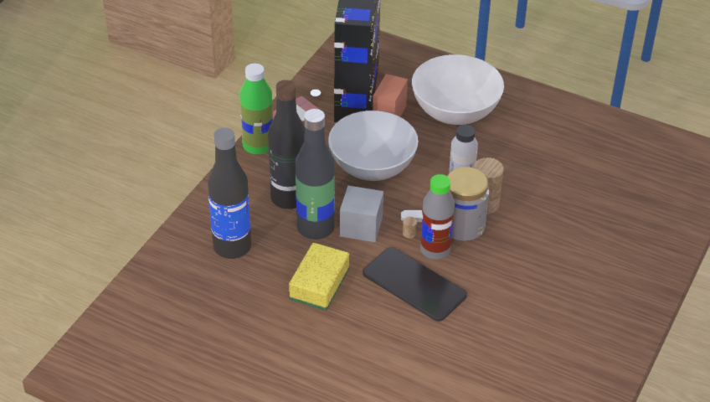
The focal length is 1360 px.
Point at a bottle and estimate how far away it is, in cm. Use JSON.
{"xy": [315, 180], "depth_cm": 206.0}
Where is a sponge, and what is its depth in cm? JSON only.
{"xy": [319, 276], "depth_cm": 204.1}
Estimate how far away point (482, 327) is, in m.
2.02
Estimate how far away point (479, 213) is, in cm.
210.8
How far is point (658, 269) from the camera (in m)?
2.11
